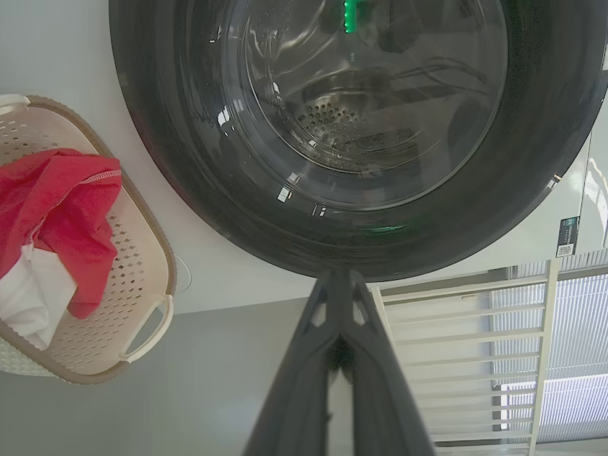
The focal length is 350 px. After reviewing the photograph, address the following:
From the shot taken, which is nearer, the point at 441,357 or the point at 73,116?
the point at 73,116

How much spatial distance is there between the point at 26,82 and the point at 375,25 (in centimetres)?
45.0

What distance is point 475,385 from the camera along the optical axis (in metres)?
1.98

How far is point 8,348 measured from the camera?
1.184ft

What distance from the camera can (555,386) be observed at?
1.98 meters

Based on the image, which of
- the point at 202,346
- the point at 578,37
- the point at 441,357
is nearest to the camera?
the point at 578,37

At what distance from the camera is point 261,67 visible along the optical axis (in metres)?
0.42

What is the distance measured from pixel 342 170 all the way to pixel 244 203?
0.14m

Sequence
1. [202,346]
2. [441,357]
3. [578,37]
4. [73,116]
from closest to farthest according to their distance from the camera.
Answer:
[578,37] → [73,116] → [202,346] → [441,357]

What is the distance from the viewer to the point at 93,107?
47.8cm

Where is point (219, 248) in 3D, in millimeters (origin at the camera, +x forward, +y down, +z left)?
(530, 31, 123)

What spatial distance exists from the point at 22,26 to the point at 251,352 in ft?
2.82

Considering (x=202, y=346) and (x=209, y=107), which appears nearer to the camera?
(x=209, y=107)

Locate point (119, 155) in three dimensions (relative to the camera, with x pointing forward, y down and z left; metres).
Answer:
(0.494, -0.096, 0.246)

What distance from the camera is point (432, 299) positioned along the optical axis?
1709 millimetres

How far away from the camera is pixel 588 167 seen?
1.296ft

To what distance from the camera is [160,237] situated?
0.53 meters

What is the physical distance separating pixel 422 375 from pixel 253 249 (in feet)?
6.29

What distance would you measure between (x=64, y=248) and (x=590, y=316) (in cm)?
226.3

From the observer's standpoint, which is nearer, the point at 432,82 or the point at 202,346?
the point at 432,82

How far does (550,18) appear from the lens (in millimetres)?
295

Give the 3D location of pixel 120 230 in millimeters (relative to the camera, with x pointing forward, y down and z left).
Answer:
(530, 5, 264)

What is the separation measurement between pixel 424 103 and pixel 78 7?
420mm
